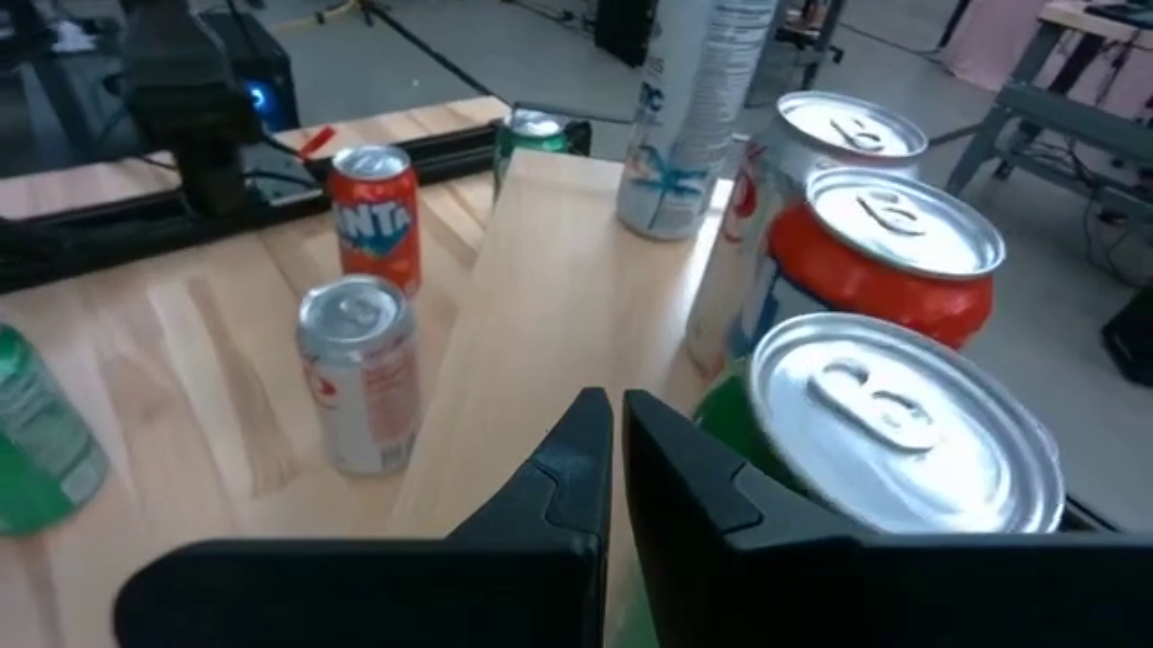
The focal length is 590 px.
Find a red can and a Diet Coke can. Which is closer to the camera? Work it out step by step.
Red can: at (373, 177), depth ≈ 42.3 cm
Diet Coke can: at (357, 321), depth ≈ 31.2 cm
Depths: 31.2 < 42.3
Closer to the camera: Diet Coke can
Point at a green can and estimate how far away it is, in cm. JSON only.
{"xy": [54, 461], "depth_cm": 30.7}
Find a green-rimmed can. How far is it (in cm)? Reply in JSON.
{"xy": [871, 420], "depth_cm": 12.1}
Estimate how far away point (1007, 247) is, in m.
2.402
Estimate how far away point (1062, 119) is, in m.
2.241
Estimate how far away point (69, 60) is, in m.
2.204
